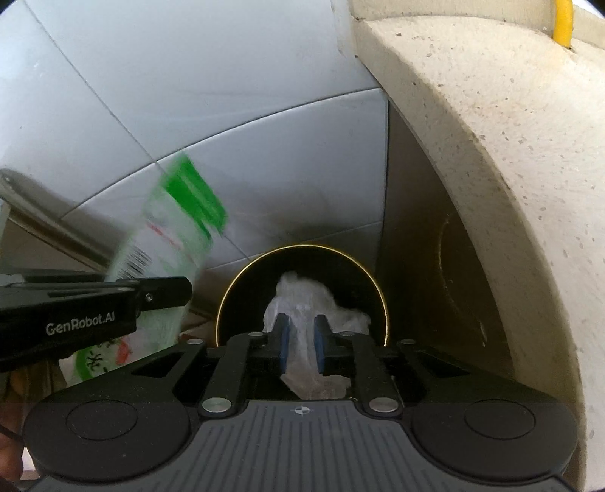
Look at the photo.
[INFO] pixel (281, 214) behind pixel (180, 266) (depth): 175 mm
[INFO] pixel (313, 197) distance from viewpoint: 325 mm
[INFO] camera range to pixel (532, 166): 73 mm
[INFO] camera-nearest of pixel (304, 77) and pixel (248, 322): Pixel (304, 77)
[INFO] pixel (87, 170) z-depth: 212 mm
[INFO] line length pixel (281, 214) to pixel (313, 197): 46 mm
